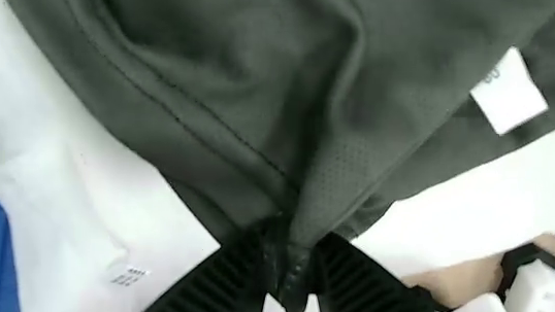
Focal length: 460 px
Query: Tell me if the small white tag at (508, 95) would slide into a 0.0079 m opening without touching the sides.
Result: no
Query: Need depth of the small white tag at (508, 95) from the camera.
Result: 0.164 m
